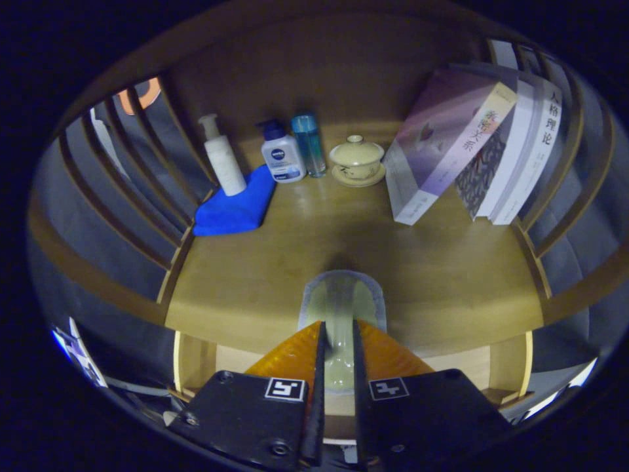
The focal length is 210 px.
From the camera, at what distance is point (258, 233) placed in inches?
12.35

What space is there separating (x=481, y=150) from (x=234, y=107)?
0.383 m

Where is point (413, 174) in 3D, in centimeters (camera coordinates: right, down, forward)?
(11.8, -8.8, 22.8)

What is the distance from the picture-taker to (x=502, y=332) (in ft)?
0.451

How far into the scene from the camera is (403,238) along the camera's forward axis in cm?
25.3

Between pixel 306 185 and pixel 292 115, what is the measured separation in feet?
0.478

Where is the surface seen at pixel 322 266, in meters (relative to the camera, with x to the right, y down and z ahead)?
(0.009, 0.042, 0.254)

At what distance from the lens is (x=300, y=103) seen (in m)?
0.270

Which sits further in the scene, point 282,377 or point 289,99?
point 289,99

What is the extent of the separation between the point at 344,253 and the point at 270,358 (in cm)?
18.9

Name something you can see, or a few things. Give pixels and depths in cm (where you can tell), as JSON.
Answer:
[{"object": "wooden countertop", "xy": [441, 262], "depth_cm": 21.8}, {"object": "pulled-out drawer", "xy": [225, 364], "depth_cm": 29.1}, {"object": "folded blue cloth", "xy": [237, 203], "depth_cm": 34.0}, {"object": "pale green flat packet", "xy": [341, 303]}, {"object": "slim blue bottle", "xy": [308, 143], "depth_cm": 30.8}, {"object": "lidded tea bowl", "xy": [357, 160], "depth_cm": 28.2}]

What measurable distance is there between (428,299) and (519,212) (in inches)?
8.05

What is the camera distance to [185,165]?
324 millimetres

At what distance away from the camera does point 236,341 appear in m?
0.211

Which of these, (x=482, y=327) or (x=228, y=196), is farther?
(x=228, y=196)

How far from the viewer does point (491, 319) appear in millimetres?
153

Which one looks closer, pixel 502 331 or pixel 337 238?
pixel 502 331

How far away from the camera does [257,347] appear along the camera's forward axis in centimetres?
20.3
